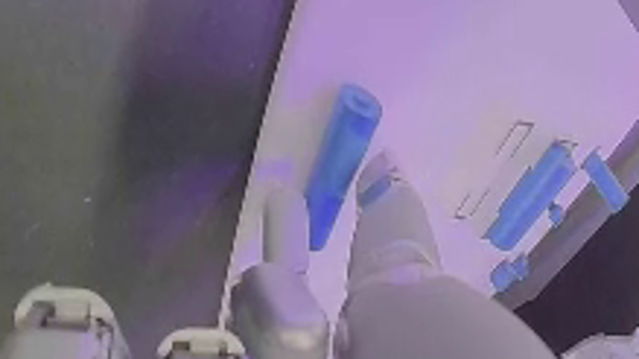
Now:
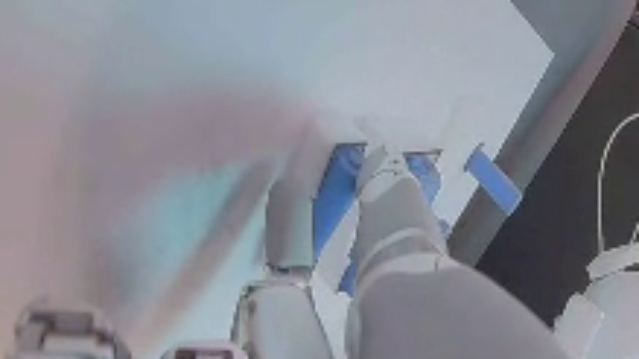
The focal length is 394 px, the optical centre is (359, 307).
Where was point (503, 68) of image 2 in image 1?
[624, 84]
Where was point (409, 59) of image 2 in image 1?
[566, 64]
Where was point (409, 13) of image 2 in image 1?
[574, 30]
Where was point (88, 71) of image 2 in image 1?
[410, 17]
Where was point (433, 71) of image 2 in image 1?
[578, 76]
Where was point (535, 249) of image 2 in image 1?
[622, 262]
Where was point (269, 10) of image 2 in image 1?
[502, 11]
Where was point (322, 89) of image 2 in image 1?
[513, 72]
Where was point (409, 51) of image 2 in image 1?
[568, 57]
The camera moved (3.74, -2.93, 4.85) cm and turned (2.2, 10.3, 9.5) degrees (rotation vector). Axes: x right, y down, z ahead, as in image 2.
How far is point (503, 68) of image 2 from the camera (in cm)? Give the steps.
In image 1: (624, 84)
Lens distortion: too large to triangulate
Depth ≈ 22.5 cm
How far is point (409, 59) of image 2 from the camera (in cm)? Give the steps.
In image 1: (566, 64)
Lens distortion: too large to triangulate
Depth ≈ 14.5 cm
